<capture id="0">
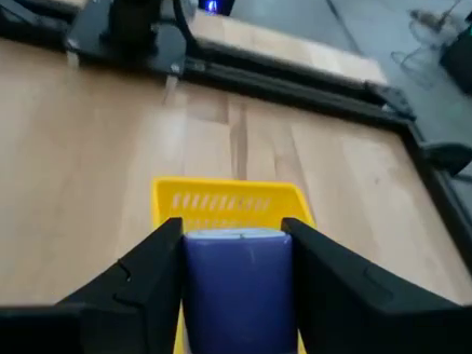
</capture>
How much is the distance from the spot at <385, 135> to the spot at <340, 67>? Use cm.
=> 14.5cm
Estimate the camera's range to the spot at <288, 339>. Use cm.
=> 8.5cm
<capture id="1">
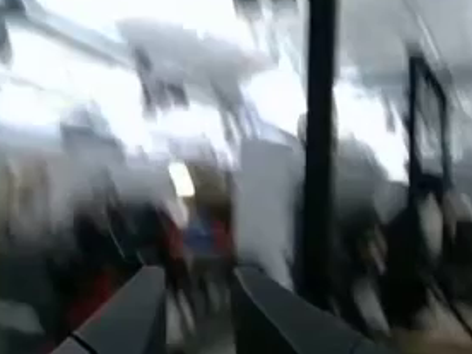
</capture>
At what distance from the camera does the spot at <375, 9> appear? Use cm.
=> 323.4cm
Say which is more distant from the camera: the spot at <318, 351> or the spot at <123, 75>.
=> the spot at <123, 75>
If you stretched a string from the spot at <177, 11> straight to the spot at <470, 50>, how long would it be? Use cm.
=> 167.6cm
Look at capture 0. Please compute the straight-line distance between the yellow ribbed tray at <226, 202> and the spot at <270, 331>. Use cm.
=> 17.3cm
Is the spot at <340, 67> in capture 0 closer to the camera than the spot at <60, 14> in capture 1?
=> yes
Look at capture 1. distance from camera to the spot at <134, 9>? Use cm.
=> 327.4cm
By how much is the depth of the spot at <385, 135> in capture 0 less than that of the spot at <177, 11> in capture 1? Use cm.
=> 285.5cm
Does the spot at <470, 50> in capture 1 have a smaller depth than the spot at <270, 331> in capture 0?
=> no
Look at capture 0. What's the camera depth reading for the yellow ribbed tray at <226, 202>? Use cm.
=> 25.4cm
